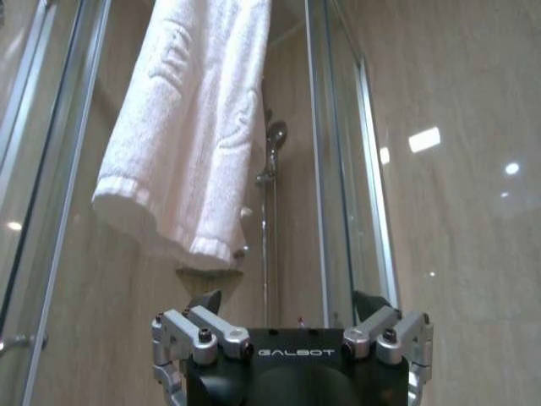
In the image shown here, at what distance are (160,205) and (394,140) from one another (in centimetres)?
92.0

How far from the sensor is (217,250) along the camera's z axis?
36.3cm

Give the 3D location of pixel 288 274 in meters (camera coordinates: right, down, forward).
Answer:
(0.066, 0.219, 1.156)

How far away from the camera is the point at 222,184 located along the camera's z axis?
38.3cm

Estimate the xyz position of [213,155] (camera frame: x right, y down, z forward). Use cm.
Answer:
(-8.5, -5.3, 39.5)

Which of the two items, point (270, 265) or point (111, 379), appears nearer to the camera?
point (111, 379)

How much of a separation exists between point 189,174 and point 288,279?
0.844m

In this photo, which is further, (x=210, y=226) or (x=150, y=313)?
(x=150, y=313)

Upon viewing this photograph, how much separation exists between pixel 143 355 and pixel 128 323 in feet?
0.386

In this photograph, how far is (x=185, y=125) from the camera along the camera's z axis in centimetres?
37.5

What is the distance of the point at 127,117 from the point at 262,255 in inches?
38.71

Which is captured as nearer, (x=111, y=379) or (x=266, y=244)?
(x=111, y=379)

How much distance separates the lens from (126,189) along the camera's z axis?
0.976ft

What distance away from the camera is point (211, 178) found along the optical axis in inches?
15.13

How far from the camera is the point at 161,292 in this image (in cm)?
119.6

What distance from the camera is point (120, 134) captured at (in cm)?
31.2

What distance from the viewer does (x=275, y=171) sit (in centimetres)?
124.4

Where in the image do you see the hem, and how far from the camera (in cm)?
(161, 223), 33.3 cm
